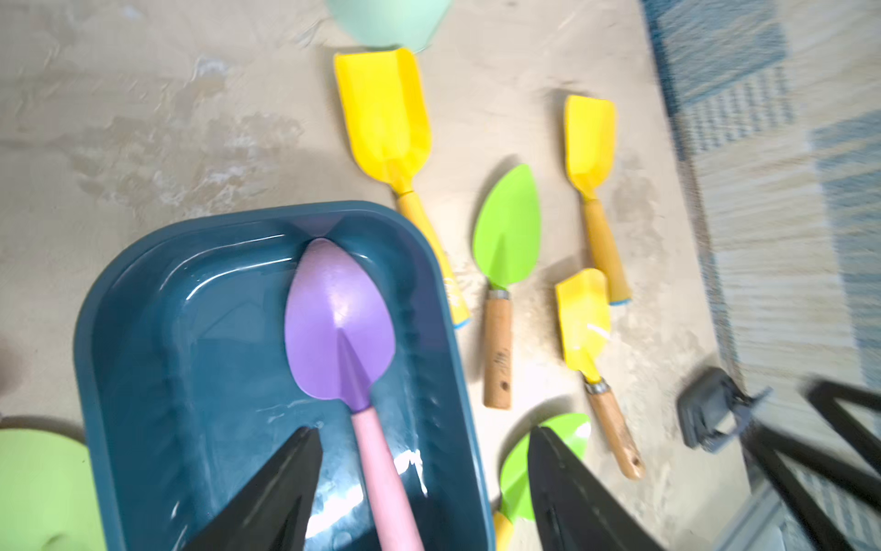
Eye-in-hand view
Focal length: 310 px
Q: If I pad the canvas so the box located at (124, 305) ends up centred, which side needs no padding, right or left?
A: right
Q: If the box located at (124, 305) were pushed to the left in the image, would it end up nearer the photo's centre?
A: no
